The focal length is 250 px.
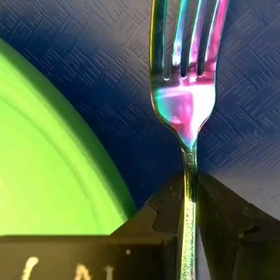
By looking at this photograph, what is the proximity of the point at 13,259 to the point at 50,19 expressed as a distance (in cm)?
10.0

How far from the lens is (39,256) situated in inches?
1.45

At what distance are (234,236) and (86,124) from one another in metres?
0.083

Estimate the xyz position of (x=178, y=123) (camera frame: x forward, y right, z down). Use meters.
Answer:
(0.098, 0.015, -0.007)

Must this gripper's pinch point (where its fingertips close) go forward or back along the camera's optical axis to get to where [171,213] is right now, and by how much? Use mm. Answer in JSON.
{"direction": "back", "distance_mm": 40}

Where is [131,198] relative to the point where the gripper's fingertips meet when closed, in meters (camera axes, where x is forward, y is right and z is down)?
(0.012, -0.026, 0.008)

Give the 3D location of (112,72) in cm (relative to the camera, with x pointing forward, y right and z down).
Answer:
(10.9, -1.1, -2.9)

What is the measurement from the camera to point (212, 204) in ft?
0.248

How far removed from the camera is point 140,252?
0.035 m

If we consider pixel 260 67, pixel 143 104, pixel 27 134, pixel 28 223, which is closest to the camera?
pixel 260 67

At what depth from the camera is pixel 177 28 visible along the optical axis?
9.1 cm

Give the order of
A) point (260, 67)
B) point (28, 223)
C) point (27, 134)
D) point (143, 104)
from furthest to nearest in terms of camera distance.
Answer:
point (28, 223), point (27, 134), point (143, 104), point (260, 67)

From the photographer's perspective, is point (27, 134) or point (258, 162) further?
point (27, 134)

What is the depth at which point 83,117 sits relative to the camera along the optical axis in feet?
0.396

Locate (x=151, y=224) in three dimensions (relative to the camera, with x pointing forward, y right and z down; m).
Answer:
(0.062, 0.003, 0.021)

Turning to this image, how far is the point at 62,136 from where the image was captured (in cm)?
11.7

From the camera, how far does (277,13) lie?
0.266 ft

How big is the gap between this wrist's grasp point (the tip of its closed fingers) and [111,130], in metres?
0.045

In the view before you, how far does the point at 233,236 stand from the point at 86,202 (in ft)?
0.289

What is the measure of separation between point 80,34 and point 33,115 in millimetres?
42

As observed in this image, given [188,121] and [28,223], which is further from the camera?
[28,223]

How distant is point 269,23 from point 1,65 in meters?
0.105

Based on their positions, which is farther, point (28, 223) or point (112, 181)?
point (28, 223)

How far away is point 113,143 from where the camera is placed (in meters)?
0.122

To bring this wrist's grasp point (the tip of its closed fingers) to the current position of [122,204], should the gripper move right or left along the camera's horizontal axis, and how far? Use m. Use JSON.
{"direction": "left", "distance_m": 0.030}

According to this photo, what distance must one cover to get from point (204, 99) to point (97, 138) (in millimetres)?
53

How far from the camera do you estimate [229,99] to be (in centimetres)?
9.6
